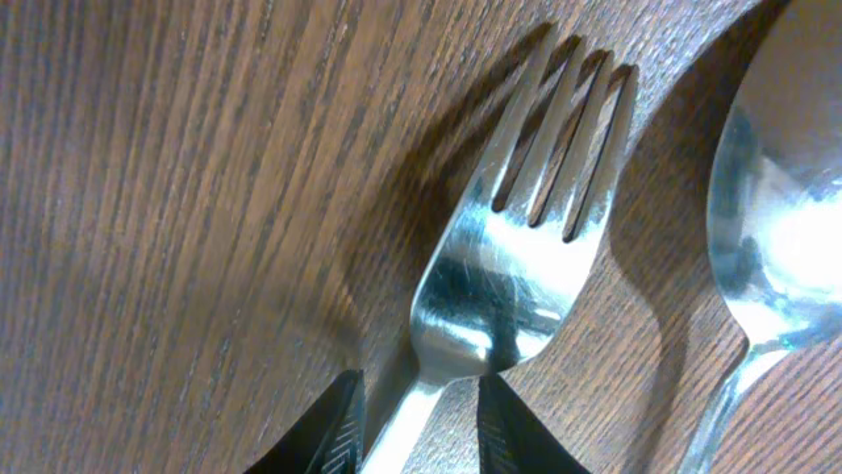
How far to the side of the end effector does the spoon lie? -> right by 6.8 centimetres
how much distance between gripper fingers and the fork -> roughly 3.5 centimetres
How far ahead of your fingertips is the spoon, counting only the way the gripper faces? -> roughly 0.6 centimetres
